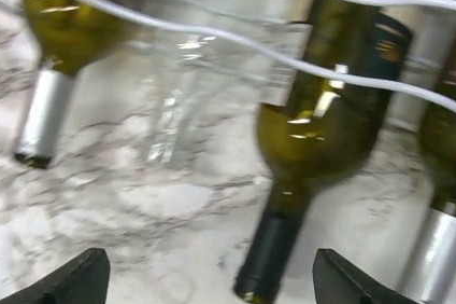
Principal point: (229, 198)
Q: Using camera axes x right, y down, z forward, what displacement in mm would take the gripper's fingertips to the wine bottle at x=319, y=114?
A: (54, -63, 100)
